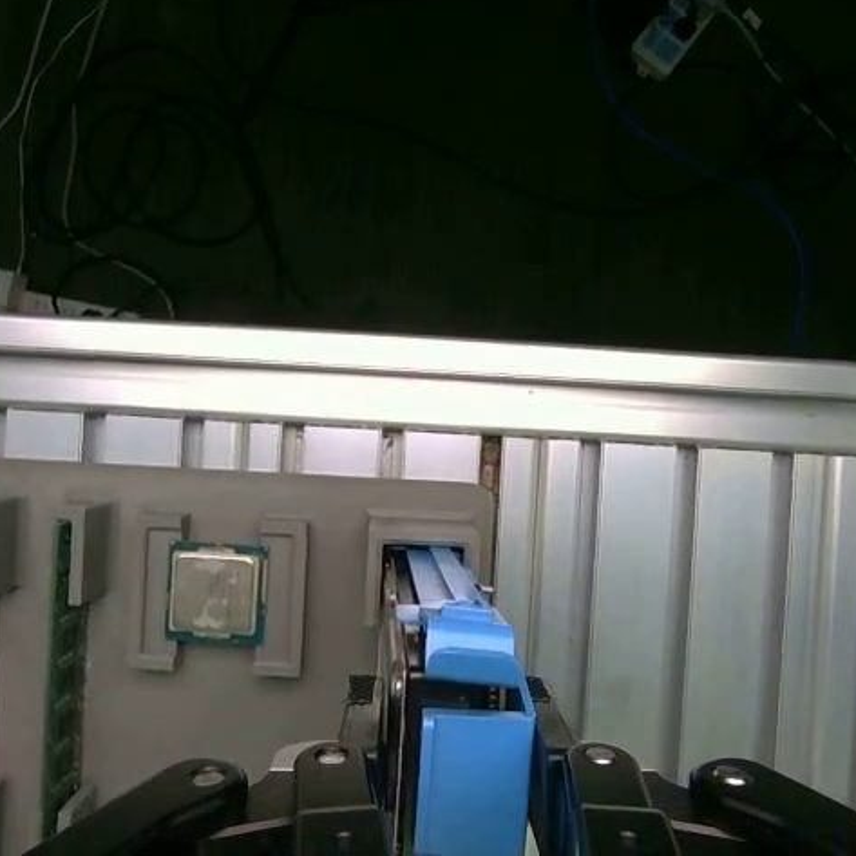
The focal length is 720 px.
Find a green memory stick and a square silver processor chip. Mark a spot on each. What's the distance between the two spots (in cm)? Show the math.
Green memory stick: at (60, 659), depth ≈ 25.6 cm
Square silver processor chip: at (218, 592), depth ≈ 26.5 cm
Difference in the image plane ≈ 5.9 cm
Depth difference = 26.5 - 25.6 = 0.9 cm
Total distance = √(difference in the image plane² + depth difference²) = √(5.9² + 0.9²) = 6.0 cm
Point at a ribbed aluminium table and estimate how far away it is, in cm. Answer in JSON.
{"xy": [739, 585], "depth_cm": 29.1}
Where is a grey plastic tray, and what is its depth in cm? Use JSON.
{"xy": [323, 513], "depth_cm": 27.8}
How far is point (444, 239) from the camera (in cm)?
112.6
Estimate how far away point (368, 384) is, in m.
0.289
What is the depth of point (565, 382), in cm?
29.0
